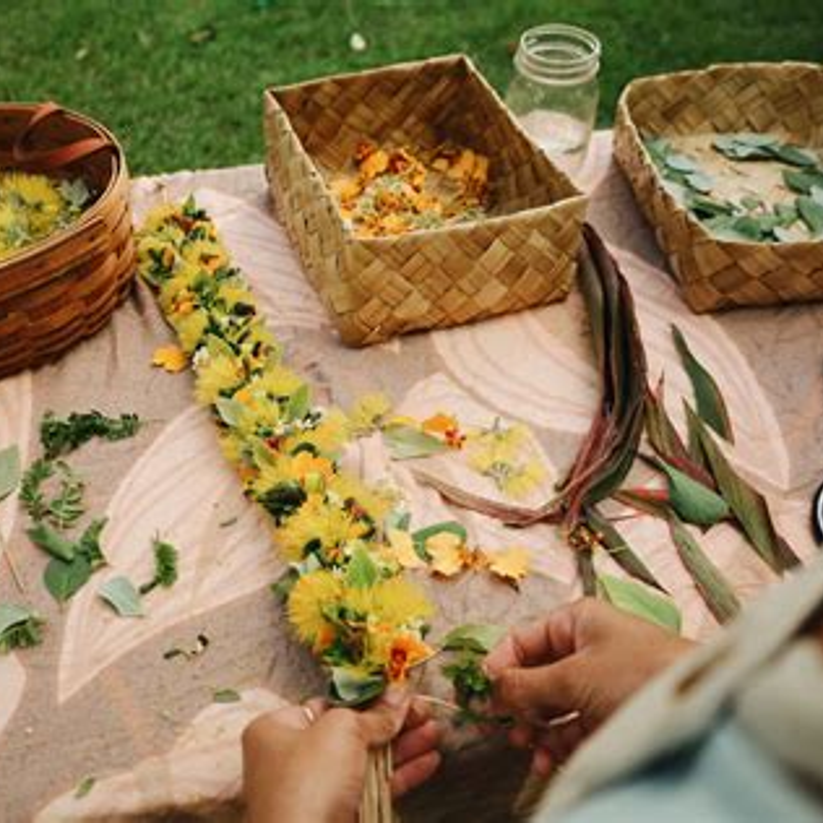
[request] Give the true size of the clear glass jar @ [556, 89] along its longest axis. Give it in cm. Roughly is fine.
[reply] Approx. 13 cm
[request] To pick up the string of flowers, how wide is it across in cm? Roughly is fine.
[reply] Approx. 8 cm
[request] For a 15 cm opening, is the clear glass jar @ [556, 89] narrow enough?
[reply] Yes
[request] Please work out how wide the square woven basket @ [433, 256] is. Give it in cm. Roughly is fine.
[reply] Approx. 23 cm
